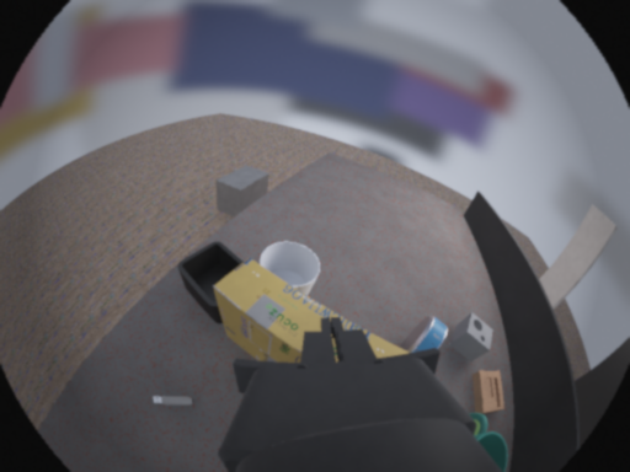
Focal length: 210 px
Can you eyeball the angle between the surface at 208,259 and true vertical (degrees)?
0 deg
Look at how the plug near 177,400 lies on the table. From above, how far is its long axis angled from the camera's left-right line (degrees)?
19 deg
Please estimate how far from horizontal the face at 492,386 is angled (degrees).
1 deg
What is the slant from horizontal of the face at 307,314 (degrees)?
0 deg
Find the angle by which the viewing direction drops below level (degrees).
38 deg
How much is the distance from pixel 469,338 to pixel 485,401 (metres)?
0.13 metres
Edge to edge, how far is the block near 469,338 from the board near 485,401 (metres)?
0.03 metres
